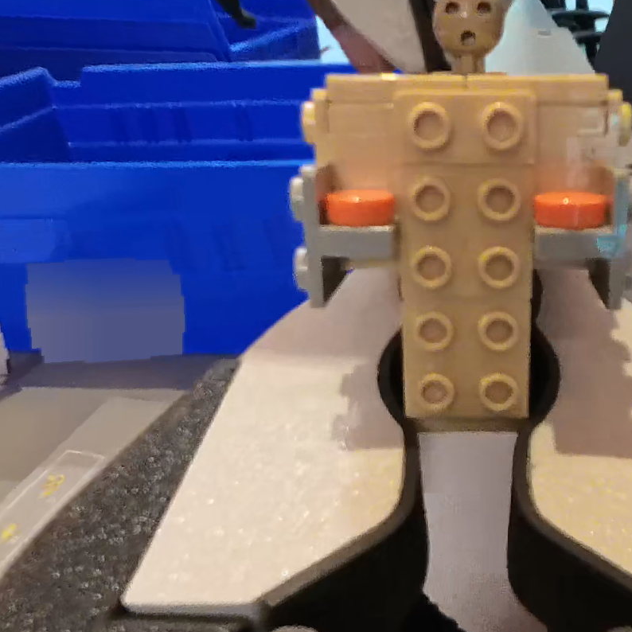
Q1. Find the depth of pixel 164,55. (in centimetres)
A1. 64.9 cm

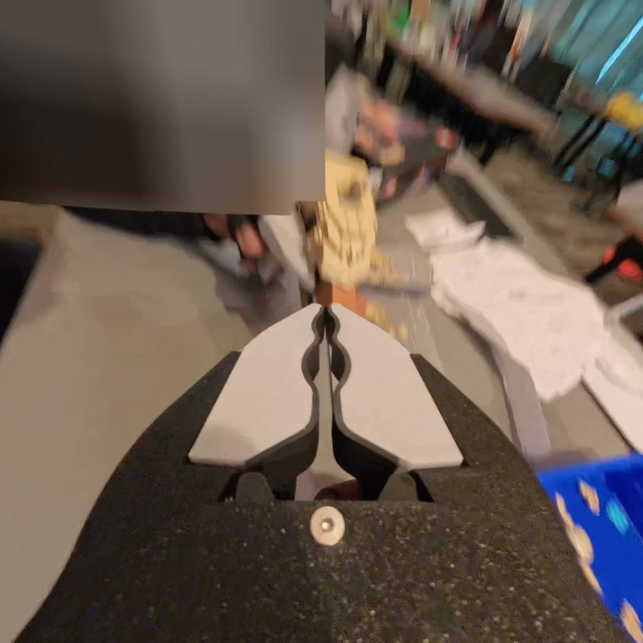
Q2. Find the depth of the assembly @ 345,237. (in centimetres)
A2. 15.6 cm

